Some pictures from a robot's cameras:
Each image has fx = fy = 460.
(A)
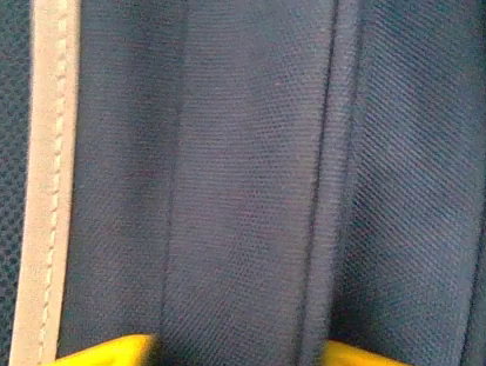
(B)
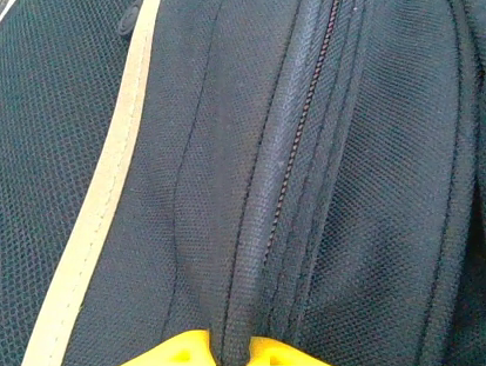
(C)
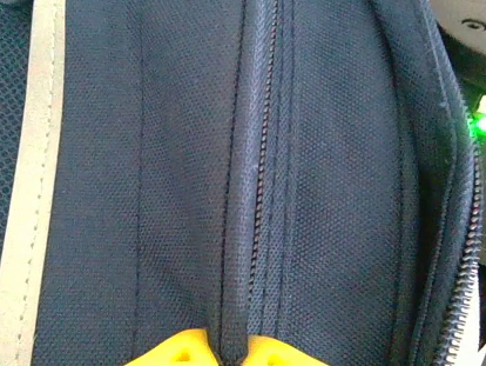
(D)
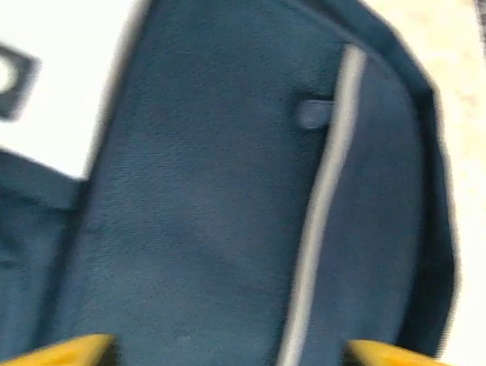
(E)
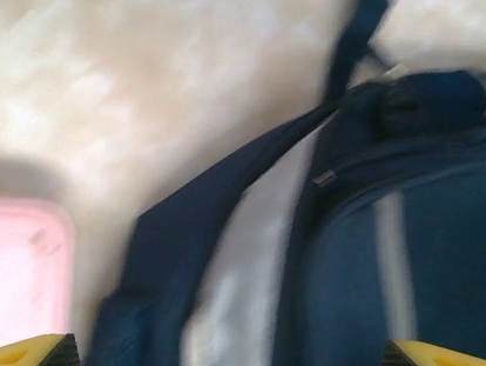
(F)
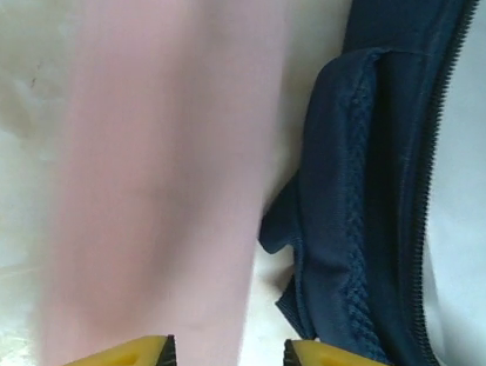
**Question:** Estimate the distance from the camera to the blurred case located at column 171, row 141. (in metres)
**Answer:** 0.183 meters

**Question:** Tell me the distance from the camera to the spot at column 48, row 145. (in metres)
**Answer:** 0.170 meters

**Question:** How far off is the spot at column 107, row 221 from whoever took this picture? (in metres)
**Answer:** 0.179 meters

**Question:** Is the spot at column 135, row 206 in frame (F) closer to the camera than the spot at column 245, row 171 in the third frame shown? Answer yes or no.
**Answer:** no

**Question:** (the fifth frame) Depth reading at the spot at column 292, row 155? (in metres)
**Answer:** 0.229 meters

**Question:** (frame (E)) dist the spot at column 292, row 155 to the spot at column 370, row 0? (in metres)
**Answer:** 0.164 meters

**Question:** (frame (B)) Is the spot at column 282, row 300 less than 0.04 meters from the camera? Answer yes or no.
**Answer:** no

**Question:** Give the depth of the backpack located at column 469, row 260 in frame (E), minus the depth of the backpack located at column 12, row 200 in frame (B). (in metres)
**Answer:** 0.122 meters

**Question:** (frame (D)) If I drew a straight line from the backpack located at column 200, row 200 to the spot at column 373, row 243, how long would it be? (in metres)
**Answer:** 0.102 meters

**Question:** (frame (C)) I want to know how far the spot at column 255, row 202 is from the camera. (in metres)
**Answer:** 0.087 meters

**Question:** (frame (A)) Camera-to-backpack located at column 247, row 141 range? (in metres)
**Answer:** 0.082 meters

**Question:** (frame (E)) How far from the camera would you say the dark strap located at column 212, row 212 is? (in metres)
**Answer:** 0.224 meters

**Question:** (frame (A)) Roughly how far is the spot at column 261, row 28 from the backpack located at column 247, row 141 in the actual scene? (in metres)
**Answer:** 0.020 meters

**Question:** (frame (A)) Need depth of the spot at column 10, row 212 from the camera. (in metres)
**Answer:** 0.100 meters

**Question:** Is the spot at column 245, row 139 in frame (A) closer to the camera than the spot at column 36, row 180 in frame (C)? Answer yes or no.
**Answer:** yes

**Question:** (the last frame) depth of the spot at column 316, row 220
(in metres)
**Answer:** 0.166 meters

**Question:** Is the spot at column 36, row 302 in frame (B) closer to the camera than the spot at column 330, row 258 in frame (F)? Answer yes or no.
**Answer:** yes

